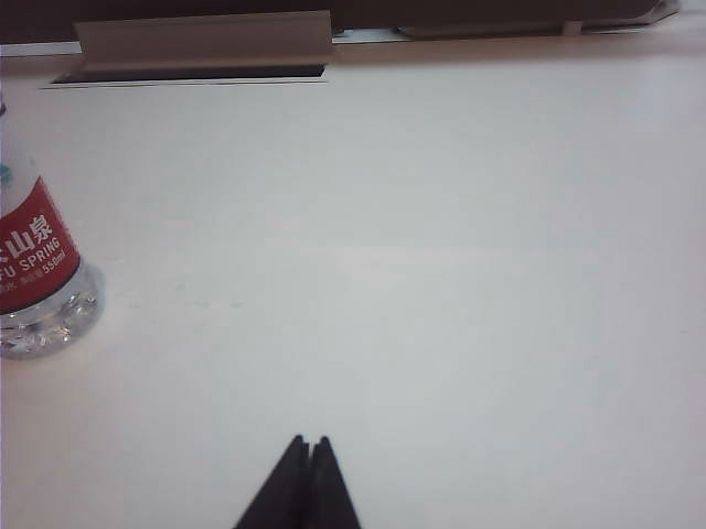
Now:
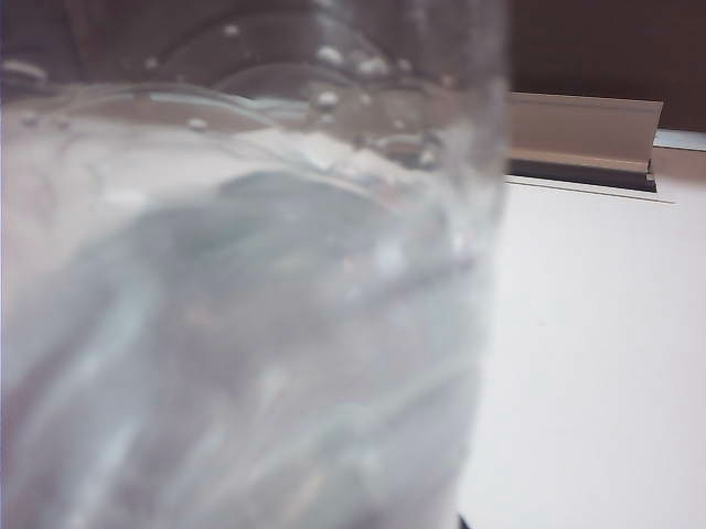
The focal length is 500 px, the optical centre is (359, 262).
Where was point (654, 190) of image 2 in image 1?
[320, 75]
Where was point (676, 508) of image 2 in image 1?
[229, 217]
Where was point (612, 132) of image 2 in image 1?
[303, 37]
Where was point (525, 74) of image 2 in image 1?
out of view
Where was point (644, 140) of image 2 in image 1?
[319, 40]
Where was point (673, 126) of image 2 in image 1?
[346, 26]
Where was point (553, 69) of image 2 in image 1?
out of view
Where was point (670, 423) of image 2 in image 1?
[247, 189]
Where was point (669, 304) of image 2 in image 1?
[283, 139]
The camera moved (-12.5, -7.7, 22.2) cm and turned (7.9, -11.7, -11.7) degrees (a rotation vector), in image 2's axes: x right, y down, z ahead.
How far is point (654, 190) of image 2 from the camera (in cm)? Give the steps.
Match in image 1: (320, 75)
Lens distortion: small
Corrected for the turn = (320, 75) rotated by (-7.9, 11.7, 11.7) degrees = (452, 155)
Disparity in x = 452 − 654 = -202 px
Pixels from centre = 452 − 359 = 93 px
Depth = (focal length × move right − pixels from centre × move ahead) ÷ disparity = (500 × (-12.5) − 93 × 22.2) ÷ (-202) = (-6250 − 2064.6) ÷ (-202) = -8314.6 ÷ (-202) = 41.2 cm
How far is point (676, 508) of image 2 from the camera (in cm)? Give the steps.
Match in image 1: (229, 217)
Lens distortion: small
Corrected for the turn = (229, 217) rotated by (-7.9, 11.7, 11.7) degrees = (338, 272)
Disparity in x = 338 − 676 = -338 px
Pixels from centre = 338 − 359 = -21 px
Depth = (focal length × move right − pixels from centre × move ahead) ÷ disparity = (500 × (-12.5) − (-21) × 22.2) ÷ (-338) = (-6250 − (-466.2)) ÷ (-338) = -5783.8 ÷ (-338) = 17.1 cm
